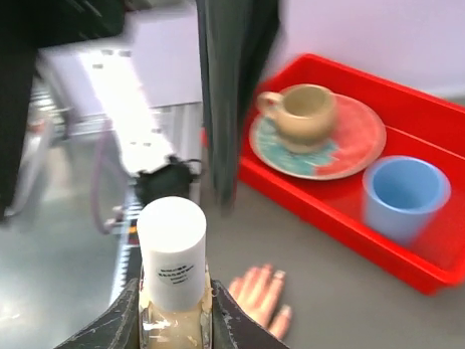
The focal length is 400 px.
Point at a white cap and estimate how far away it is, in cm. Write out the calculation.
Pixel: (172, 223)
Opposite edges: (142, 253), (205, 253)
Size in pixels = 205 - 142 = 63 px
Physical size ~ 1.4 cm
Distance from the camera = focal length * physical size / size in pixels = 400 * 1.4 / 63 = 8.9 cm
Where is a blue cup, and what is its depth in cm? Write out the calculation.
Pixel: (406, 188)
Opposite edges: (371, 227), (427, 162)
Size in pixels = sqrt((427 - 371)**2 + (227 - 162)**2) = 86 px
Physical size ~ 10.2 cm
Distance from the camera = focal length * physical size / size in pixels = 400 * 10.2 / 86 = 47.4 cm
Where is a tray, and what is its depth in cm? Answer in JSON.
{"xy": [464, 141], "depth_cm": 61.6}
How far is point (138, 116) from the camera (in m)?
0.502
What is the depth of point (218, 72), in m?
0.099
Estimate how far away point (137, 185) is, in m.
0.555
